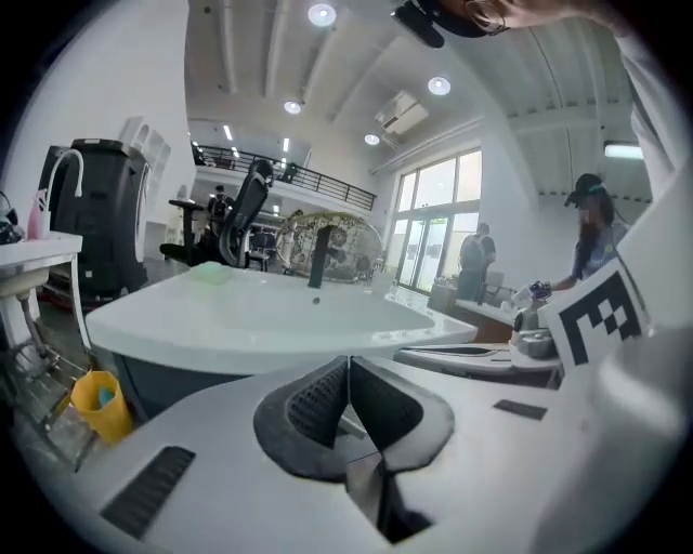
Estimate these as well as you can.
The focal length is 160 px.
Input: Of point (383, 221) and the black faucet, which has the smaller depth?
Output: Should be the black faucet.
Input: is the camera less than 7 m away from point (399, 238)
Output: yes
